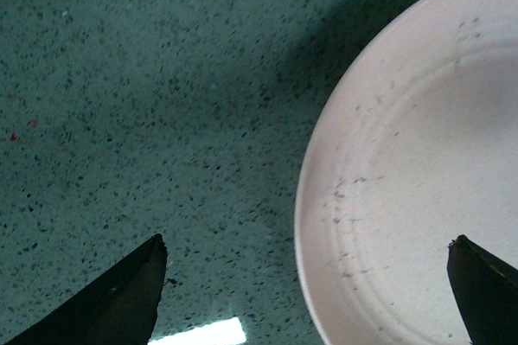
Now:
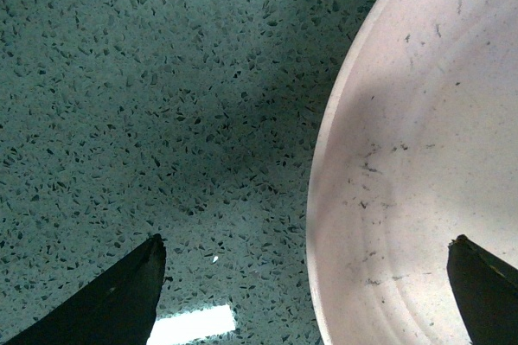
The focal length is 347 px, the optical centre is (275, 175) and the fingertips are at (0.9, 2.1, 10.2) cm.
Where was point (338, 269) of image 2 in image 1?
[321, 266]
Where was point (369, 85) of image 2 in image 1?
[334, 141]
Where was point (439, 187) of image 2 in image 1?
[389, 206]
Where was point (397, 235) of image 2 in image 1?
[362, 241]
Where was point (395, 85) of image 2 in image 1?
[352, 138]
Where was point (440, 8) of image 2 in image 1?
[379, 86]
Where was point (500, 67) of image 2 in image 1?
[424, 122]
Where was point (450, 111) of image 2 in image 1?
[393, 152]
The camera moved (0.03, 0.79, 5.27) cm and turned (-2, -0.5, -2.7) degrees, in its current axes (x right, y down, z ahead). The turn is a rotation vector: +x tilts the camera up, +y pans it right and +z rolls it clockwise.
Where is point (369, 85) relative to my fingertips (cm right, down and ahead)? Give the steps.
Match in image 1: (334, 141)
Lens distortion: small
Corrected for the turn = (334, 141) rotated by (2, 0.5, 2.7) degrees = (339, 132)
Shift in y = 132 - 85 = 47 px
Pixels from centre = 132 - 175 = -43 px
Depth = (focal length * move down - pixels from centre * move ahead) / shift = (347 * 0.79 - (-43) * 5.27) / 47 = (274.13 - (-226.61)) / 47 = 500.74 / 47 = 10.7 cm
Right of the camera = (x - centre x) * depth / focal length = (369 - 275) * 10.7 / 347 = 2.9 cm
Down from the camera = (y - centre y) * depth / focal length = (85 - 175) * 10.7 / 347 = -2.8 cm
Offset = (right, down, depth) - fingertips = (2.9, -2.8, 10.7) - (0.9, 2.1, 10.2) = (2.0, -4.9, 0.5) cm
Between the fingers? no
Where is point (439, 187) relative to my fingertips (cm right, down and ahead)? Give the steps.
Match in image 1: (389, 206)
Lens distortion: small
Corrected for the turn = (389, 206) rotated by (2, 0.5, 2.7) degrees = (391, 199)
Shift in x = 391 - 439 = -48 px
Pixels from centre = 391 - 275 = 116 px
Depth = (focal length * move right - pixels from centre * move ahead) / shift = (347 * 0.03 - 116 * 5.27) / (-48) = (10.41 - 611.32) / (-48) = -600.91 / (-48) = 12.5 cm
Right of the camera = (x - centre x) * depth / focal length = (439 - 275) * 12.5 / 347 = 5.9 cm
Down from the camera = (y - centre y) * depth / focal length = (187 - 175) * 12.5 / 347 = 0.4 cm
Offset = (right, down, depth) - fingertips = (5.9, 0.4, 12.5) - (0.9, 2.1, 10.2) = (5.0, -1.7, 2.3) cm
Between the fingers? no
